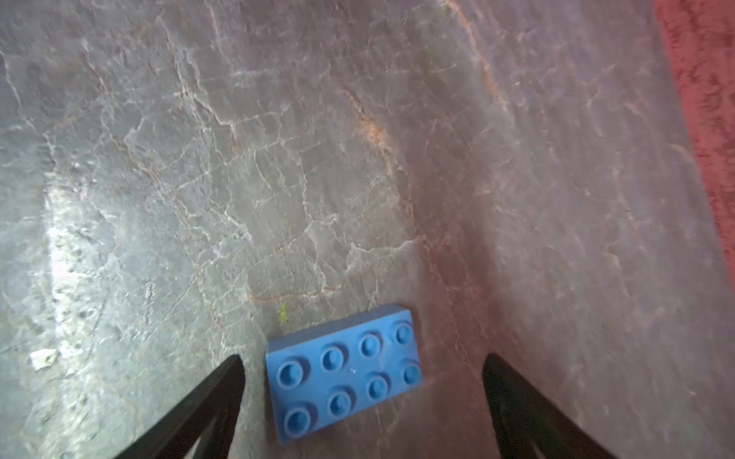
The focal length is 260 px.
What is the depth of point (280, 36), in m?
0.14
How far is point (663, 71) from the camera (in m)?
0.26
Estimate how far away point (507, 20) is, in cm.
19.3
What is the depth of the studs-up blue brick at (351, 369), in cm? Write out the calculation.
True size ≈ 6.4 cm
Opposite edges: (270, 394), (417, 349)
Size in the image = √((417 − 270)² + (394 − 349)²) = 154 px
Distance from the camera = focal length × true size ÷ size in the image = 260 × 6.4 ÷ 154 = 10.8 cm
